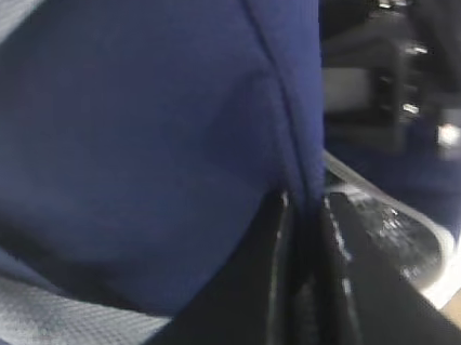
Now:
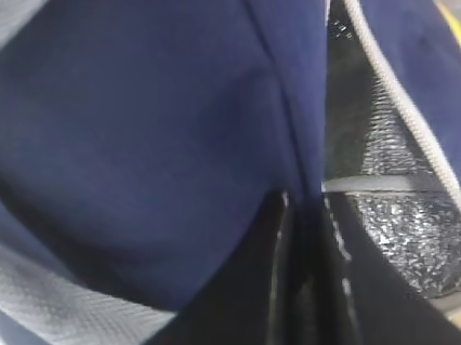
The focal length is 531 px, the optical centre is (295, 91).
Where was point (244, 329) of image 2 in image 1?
on the gripper
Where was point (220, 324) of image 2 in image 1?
on the gripper
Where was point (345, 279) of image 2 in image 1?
on the gripper
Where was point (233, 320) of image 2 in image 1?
on the gripper
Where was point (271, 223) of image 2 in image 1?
on the gripper
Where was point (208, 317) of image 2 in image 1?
on the gripper
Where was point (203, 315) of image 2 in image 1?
on the gripper
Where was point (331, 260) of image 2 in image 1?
on the gripper
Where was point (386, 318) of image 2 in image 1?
on the gripper
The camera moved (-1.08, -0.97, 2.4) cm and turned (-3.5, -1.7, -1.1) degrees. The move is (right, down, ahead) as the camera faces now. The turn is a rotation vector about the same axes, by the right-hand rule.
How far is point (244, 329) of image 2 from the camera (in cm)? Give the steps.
Same point in image 1: it moves with the camera, so can't triangulate
Depth by eye: about 6.8 cm
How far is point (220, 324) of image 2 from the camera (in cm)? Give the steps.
Same point in image 1: it moves with the camera, so can't triangulate
Depth by eye: about 6.9 cm
